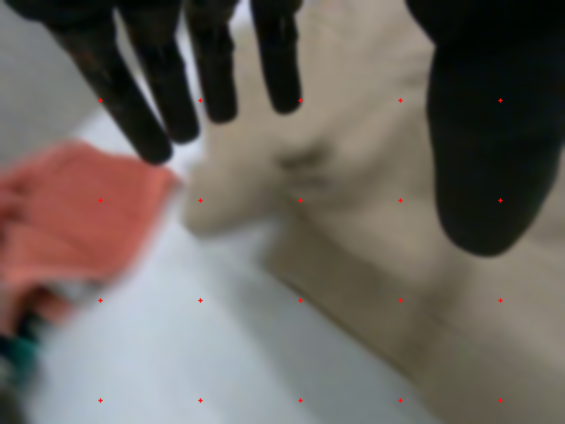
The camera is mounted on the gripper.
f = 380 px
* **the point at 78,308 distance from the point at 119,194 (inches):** 4.1
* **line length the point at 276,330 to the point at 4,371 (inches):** 7.2
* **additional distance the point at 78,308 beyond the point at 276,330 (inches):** 3.1
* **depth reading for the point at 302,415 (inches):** 7.6
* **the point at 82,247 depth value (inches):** 12.2
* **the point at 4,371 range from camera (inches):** 9.7
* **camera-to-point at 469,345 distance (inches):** 7.0
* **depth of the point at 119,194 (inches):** 13.6
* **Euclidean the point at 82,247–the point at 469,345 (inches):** 11.2
